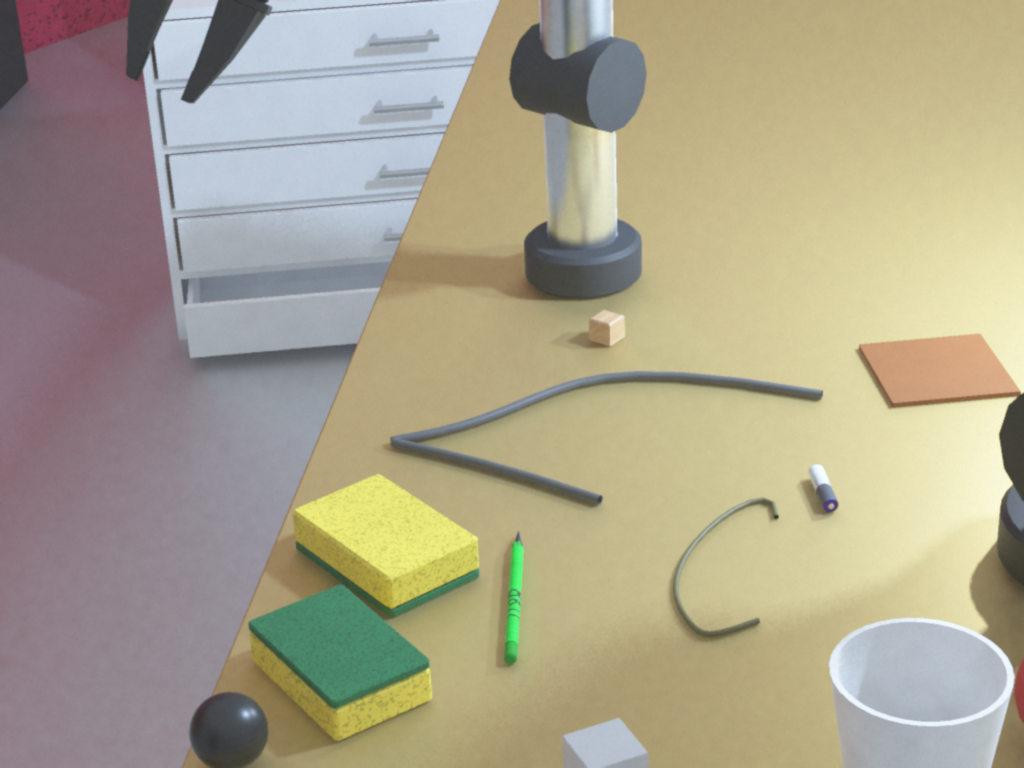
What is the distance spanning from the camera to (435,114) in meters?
3.067

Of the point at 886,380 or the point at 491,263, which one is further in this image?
the point at 491,263

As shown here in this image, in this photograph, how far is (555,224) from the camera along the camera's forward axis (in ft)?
5.333

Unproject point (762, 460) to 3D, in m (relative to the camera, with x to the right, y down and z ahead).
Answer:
(0.169, 0.052, 1.395)

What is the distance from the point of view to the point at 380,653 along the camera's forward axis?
1168mm

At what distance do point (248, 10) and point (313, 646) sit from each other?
388 millimetres

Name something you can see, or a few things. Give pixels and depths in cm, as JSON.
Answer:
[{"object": "pen", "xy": [514, 601], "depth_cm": 124.6}, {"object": "ball", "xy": [228, 731], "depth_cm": 110.2}]

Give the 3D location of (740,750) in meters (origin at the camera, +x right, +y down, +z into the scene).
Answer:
(0.124, 0.199, 1.123)

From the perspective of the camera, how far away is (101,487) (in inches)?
110.92

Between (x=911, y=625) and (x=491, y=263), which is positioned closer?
(x=911, y=625)

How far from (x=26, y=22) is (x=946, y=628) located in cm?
372.0

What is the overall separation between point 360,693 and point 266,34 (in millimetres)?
1981

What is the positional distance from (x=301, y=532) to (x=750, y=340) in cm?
41.7

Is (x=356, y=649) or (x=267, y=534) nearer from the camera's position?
(x=356, y=649)

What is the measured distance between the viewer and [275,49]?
299.4cm

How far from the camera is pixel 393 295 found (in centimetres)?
164.7

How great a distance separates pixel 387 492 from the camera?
1.321 meters

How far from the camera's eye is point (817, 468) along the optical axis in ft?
4.470
